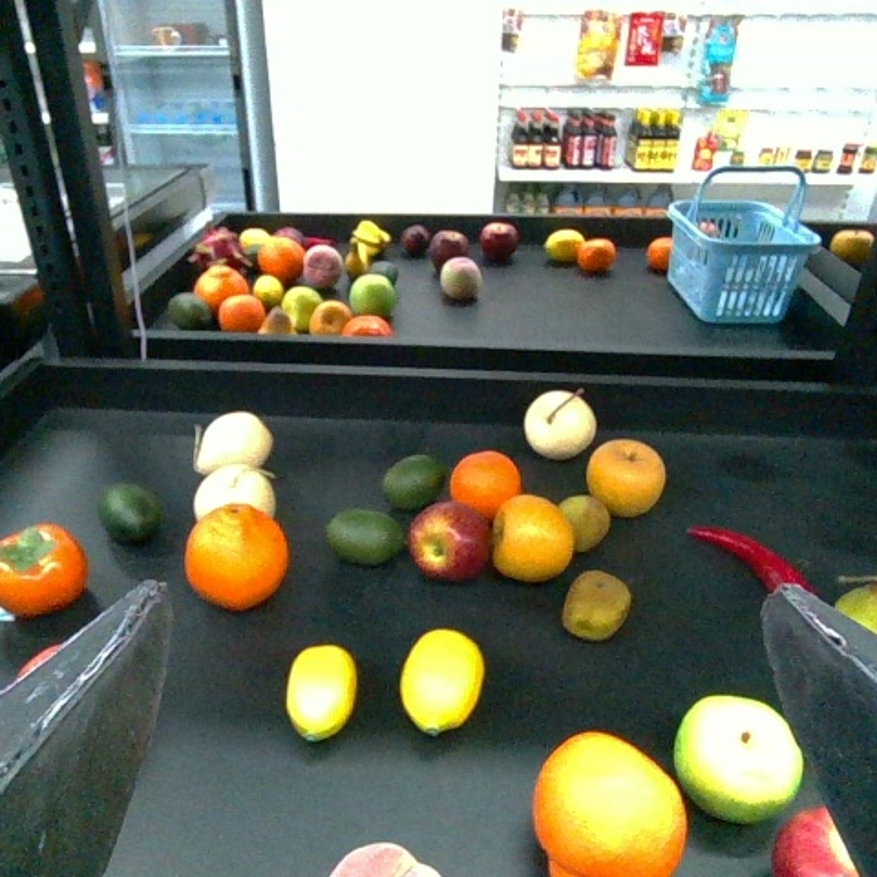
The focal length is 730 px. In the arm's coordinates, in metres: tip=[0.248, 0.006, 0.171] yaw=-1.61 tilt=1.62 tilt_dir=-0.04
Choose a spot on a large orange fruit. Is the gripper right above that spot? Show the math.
Large orange fruit: pixel (607, 808)
Going straight down, the gripper lands: below the image
Offset right in the image ≈ 0.109 m
Offset up in the image ≈ 0.218 m
Image right, in the arm's axes = (cos(yaw), sin(yaw)) = (cos(-1.61), sin(-1.61)) = (-0.039, -0.999)
Image up, in the arm's axes = (-sin(yaw), cos(yaw)) = (0.999, -0.039)
Move = offset right * image right + offset up * image up = 0.109 * (-0.039, -0.999) + 0.218 * (0.999, -0.039) = (0.214, -0.117) m
Goal = tip + move = (0.248, 0.006) + (0.214, -0.117) = (0.462, -0.111) m
Length of the move = sqrt(0.214^2 + (-0.117)^2) = 0.244 m
Lined up (within 0.02 m)? 0.244 >= 0.02, so no
